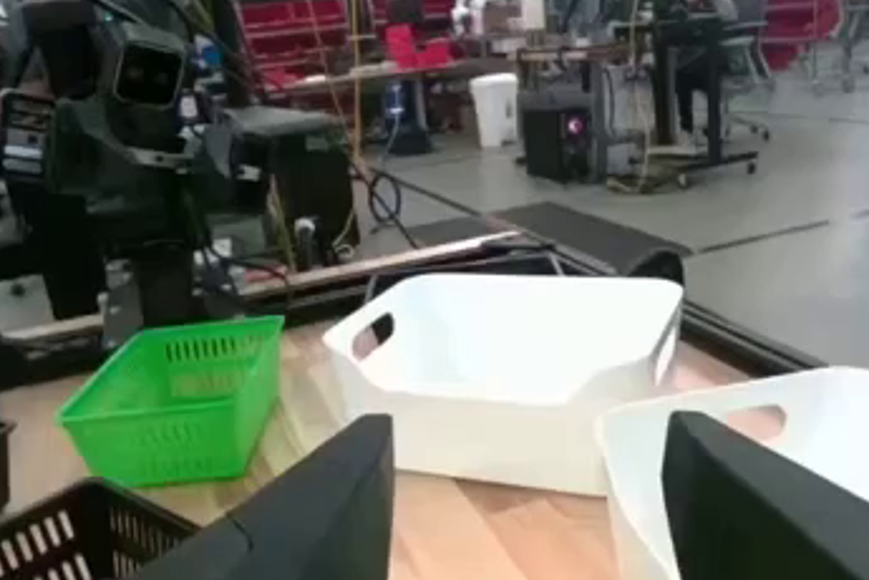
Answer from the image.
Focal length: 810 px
The lateral correction needed for the green basket located at (162, 419) is to the left.
The forward distance from the fingertips along the gripper's pointing direction to the green basket located at (162, 419) is 33.9 cm.
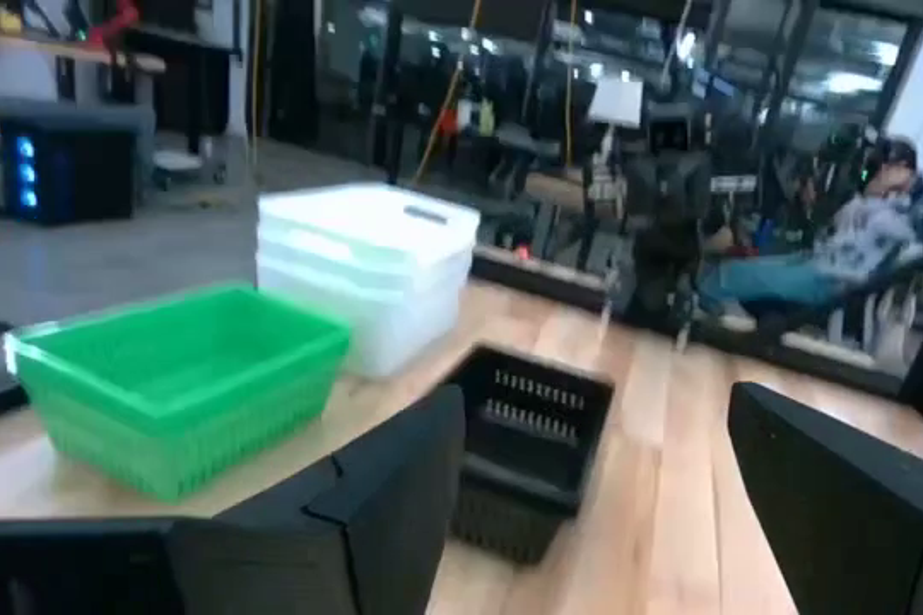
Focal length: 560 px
The lateral correction needed for the black basket located at (534, 402) is to the left.
The forward distance from the fingertips along the gripper's pointing direction to the green basket located at (173, 381) is 24.2 cm.
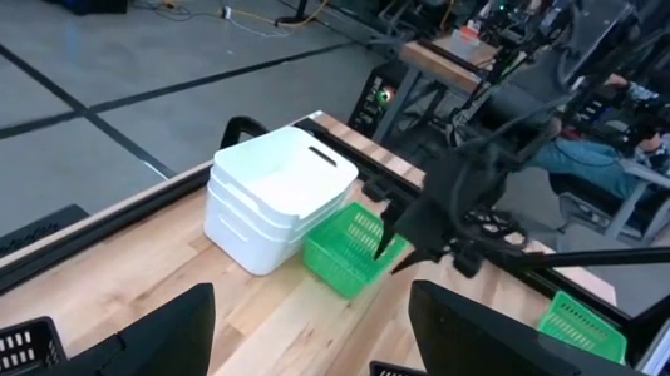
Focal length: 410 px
The lateral correction needed for the black basket located at (21, 349) is to the left.
The forward distance from the fingertips along the gripper's pointing direction to the black basket located at (21, 349) is 22.0 cm.
